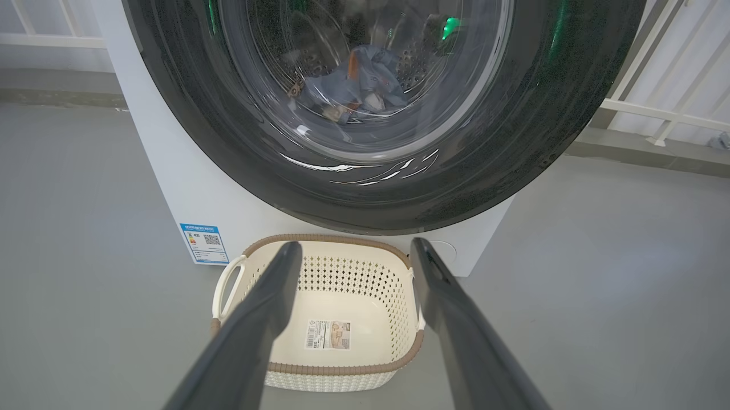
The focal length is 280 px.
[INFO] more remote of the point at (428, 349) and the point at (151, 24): point at (428, 349)
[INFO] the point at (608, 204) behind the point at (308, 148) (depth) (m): 0.538
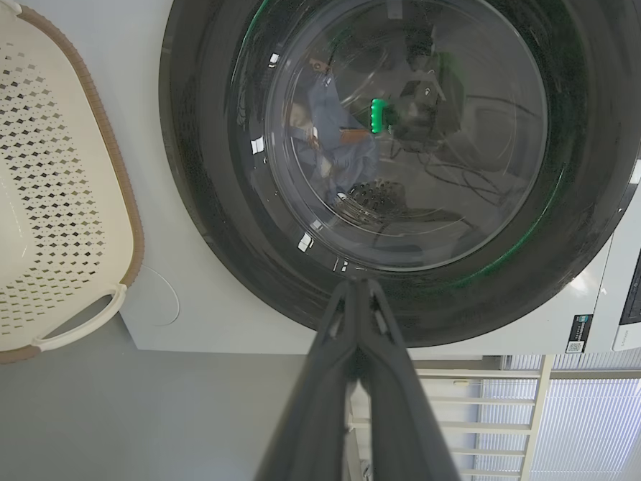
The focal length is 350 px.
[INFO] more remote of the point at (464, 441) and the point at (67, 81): point at (464, 441)
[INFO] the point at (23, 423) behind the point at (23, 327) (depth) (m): 0.094
